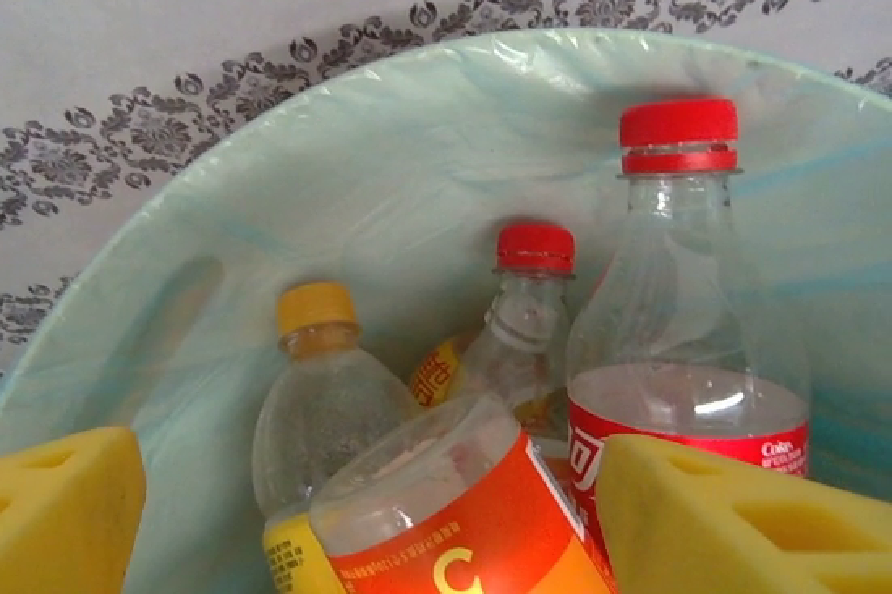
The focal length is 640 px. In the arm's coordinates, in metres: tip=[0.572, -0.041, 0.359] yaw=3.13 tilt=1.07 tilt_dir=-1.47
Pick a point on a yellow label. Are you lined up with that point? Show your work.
Yellow label: at (308, 588)
Where the gripper would land, going straight down: (428, 537)
Offset right in the image ≈ -0.039 m
Offset up in the image ≈ -0.006 m
Image right, in the arm's axes = (cos(yaw), sin(yaw)) = (cos(3.13), sin(3.13)) = (-1.000, 0.012)
Image up, in the arm's axes = (-sin(yaw), cos(yaw)) = (-0.012, -1.000)
Move = offset right × image right + offset up × image up = -0.039 × (-1.000, 0.012) + (-0.006) × (-0.012, -1.000) = (0.039, 0.006) m
Target = tip + move = (0.572, -0.041) + (0.039, 0.006) = (0.611, -0.035) m
Length of the move = √(0.039² + 0.006²) = 0.039 m
Lined up (within 0.02 m)? 0.039 ≥ 0.02, so no
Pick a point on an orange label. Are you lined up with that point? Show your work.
Orange label: at (507, 549)
Where the gripper would land, going straight down: (428, 537)
Offset right in the image ≈ 0.018 m
Offset up in the image ≈ -0.002 m
Image right, in the arm's axes = (cos(yaw), sin(yaw)) = (cos(3.13), sin(3.13)) = (-1.000, 0.012)
Image up, in the arm's axes = (-sin(yaw), cos(yaw)) = (-0.012, -1.000)
Move = offset right × image right + offset up × image up = 0.018 × (-1.000, 0.012) + (-0.002) × (-0.012, -1.000) = (-0.018, 0.002) m
Target = tip + move = (0.572, -0.041) + (-0.018, 0.002) = (0.554, -0.039) m
Length of the move = √((-0.018)² + 0.002²) = 0.018 m
Lined up (within 0.02 m)? 0.018 < 0.02, so yes
